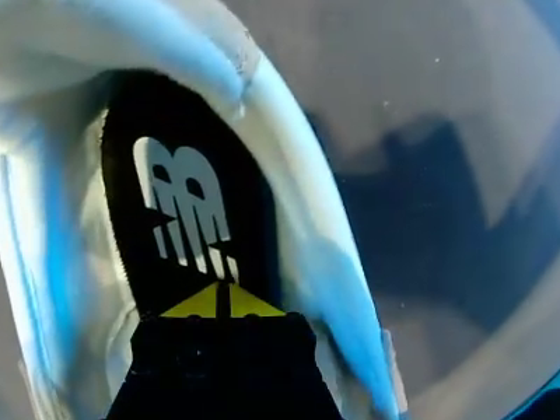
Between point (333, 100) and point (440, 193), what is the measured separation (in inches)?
3.20

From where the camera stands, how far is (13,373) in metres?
0.136

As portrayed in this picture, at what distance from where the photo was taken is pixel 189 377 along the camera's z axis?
0.202 feet

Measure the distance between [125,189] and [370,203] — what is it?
11.5 cm

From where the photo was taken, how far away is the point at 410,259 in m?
0.155

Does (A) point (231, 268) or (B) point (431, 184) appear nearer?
(A) point (231, 268)

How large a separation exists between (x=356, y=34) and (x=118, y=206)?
0.480 ft

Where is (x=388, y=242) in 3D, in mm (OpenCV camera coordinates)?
(59, 19, 152)

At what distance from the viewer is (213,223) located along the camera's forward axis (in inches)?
4.12

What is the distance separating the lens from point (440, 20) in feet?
0.469

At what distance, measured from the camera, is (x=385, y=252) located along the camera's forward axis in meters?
0.152

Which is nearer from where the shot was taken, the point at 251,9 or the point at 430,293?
the point at 251,9

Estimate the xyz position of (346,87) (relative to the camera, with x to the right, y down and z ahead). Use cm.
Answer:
(3.6, -6.1, 14.0)

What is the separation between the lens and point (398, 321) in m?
0.159

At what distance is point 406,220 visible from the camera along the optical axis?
15.2 cm

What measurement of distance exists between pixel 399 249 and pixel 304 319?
0.089 metres

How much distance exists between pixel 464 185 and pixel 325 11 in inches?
5.04

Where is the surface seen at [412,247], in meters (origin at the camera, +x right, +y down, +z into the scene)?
(0.075, 0.022, 0.154)

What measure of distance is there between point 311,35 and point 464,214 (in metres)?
0.136

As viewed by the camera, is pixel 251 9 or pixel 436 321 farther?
pixel 436 321

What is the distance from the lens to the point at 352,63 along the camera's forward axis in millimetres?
139
